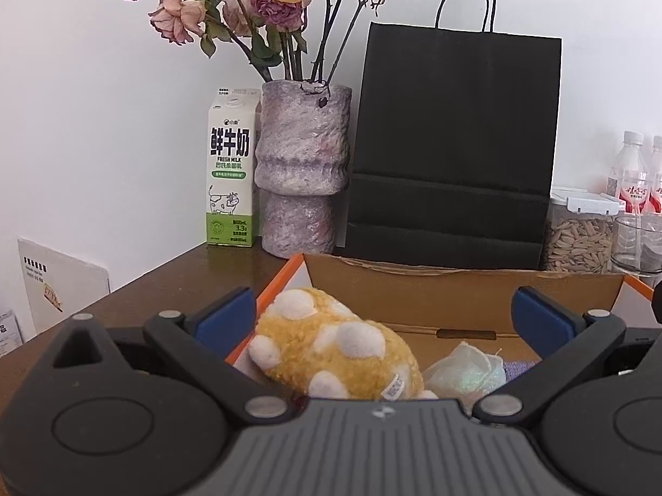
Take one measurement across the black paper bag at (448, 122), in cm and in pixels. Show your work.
Real size: about 24.7 cm
Edges: (359, 114), (555, 132)
Apparent size = sqrt((555 - 359)^2 + (132 - 114)^2) = 197 px
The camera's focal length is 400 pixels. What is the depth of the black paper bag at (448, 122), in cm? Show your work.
Distance = focal length * real size / apparent size = 400 * 24.7 / 197 = 50.2 cm
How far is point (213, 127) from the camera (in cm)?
53.3
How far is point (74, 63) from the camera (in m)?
0.67
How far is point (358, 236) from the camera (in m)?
0.51
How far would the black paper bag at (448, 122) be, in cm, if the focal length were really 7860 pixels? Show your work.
Distance = focal length * real size / apparent size = 7860 * 24.7 / 197 = 985.5 cm
